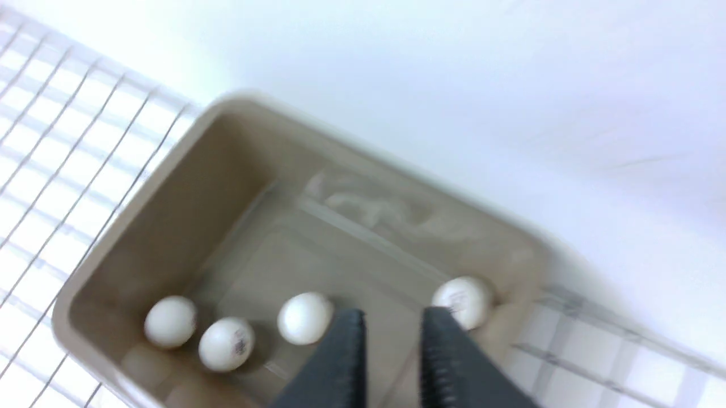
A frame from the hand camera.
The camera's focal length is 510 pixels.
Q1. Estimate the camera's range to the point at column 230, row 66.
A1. 402 mm.

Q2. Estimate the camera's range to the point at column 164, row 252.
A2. 424 mm.

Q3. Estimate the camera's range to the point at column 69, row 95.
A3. 564 mm.

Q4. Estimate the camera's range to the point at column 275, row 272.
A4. 483 mm.

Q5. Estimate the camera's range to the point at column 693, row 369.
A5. 381 mm.

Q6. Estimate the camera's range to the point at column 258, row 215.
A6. 506 mm.

